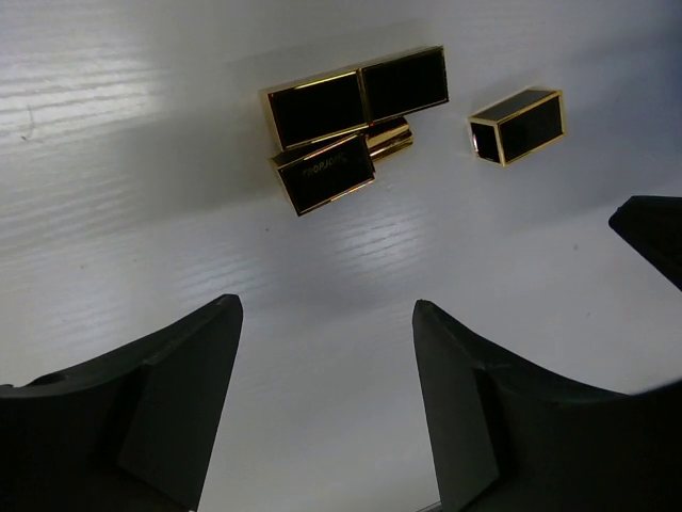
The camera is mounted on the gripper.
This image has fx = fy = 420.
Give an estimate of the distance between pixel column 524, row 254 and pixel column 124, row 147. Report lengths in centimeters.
22.0 cm
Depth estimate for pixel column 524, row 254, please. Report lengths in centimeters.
25.3 cm
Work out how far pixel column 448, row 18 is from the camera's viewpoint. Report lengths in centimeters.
18.2 cm
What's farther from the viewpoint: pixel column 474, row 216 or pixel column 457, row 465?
Pixel column 474, row 216
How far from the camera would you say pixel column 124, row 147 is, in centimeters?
16.1 cm
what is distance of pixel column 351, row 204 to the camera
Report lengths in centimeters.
20.2 cm
